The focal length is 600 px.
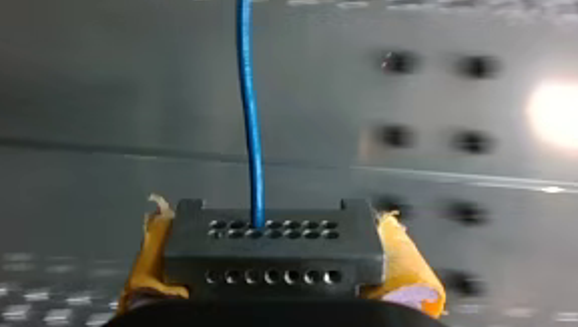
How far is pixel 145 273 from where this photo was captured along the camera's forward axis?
11.3 centimetres

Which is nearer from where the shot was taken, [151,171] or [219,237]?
[219,237]

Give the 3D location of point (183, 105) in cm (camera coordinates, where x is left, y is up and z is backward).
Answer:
(4.5, 2.5, -25.4)

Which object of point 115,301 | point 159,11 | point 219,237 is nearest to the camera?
point 219,237

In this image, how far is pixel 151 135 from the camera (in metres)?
0.257

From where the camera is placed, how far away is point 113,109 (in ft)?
0.840

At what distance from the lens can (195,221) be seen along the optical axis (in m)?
0.120

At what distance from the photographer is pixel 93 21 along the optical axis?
0.821 feet

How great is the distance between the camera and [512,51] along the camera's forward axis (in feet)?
0.793

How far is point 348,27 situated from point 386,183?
0.217 ft

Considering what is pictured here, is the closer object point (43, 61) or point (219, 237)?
point (219, 237)

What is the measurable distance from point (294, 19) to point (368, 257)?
155 mm

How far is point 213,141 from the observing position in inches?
10.05

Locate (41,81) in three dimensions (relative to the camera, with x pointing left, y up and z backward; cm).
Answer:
(10.7, 3.5, -25.6)

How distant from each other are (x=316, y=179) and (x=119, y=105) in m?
0.090

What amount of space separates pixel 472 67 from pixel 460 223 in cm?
6.4

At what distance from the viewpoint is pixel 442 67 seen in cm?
24.4
